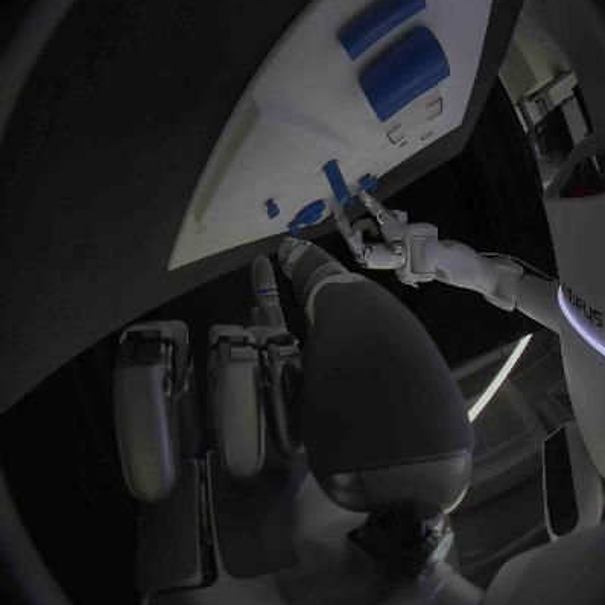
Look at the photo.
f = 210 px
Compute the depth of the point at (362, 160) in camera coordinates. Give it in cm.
Depth: 25.6 centimeters.

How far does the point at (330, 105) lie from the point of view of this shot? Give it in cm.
Close to 12.9 centimeters.

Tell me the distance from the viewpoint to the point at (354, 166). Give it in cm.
26.4 centimeters, roughly.

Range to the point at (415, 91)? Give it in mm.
Maybe 94 millimeters.

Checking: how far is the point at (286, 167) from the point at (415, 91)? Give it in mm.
Around 112 millimeters, point to point.

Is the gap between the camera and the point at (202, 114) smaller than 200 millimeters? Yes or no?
yes

